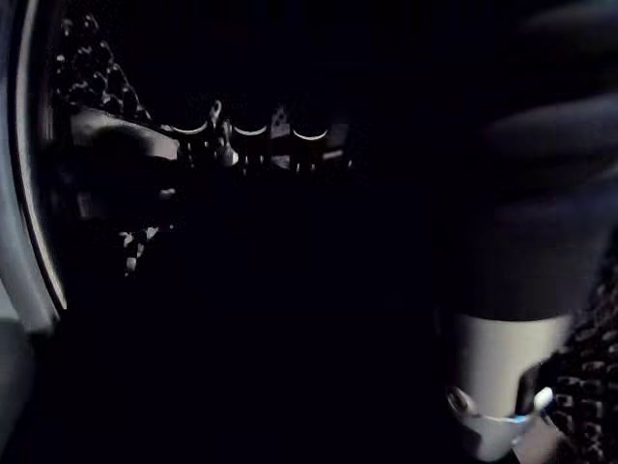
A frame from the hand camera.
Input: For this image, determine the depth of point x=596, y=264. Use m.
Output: 0.050
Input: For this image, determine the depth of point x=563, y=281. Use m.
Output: 0.051
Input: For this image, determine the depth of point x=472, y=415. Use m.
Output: 0.061
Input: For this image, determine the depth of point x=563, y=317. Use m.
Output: 0.053
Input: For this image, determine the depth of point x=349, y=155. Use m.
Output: 0.119
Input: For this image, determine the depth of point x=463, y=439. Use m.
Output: 0.064
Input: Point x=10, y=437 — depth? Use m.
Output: 0.067
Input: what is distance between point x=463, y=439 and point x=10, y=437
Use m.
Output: 0.105
